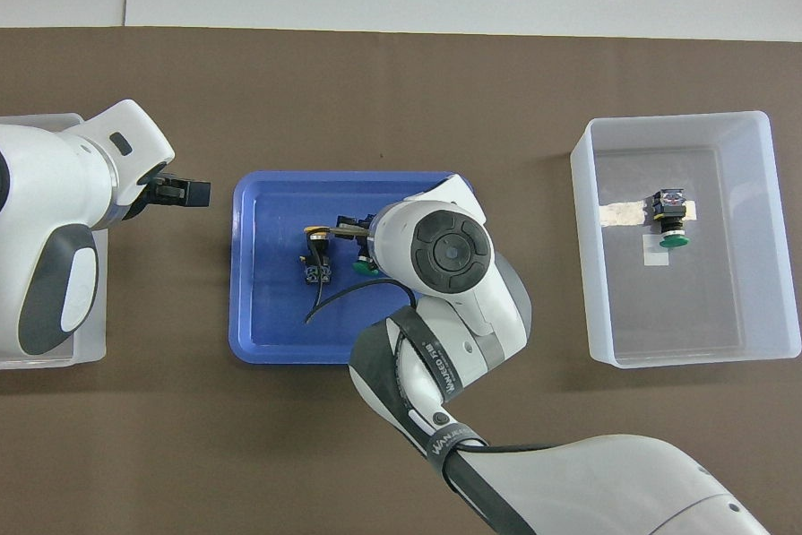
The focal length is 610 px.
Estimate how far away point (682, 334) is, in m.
0.87
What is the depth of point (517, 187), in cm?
89.7
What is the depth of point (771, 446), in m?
0.85
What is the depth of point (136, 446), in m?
0.84
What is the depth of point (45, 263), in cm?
46.3
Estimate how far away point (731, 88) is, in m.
0.93
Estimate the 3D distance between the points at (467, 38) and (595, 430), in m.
0.60
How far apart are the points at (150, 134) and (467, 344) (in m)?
0.34
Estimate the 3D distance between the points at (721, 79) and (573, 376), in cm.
50.5
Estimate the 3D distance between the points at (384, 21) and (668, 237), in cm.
52.3
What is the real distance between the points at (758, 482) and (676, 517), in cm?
58.7
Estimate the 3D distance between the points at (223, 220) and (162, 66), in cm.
25.8
